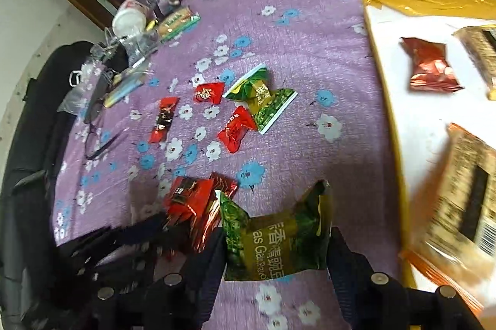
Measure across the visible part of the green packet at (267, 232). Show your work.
Real size ≈ 4.7 cm
Edges: (226, 238), (330, 225)
Apparent size = √((330 - 226)² + (238 - 225)²) = 105 px
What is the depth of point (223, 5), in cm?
34.2
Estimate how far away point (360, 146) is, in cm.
19.2
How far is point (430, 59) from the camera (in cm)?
15.8
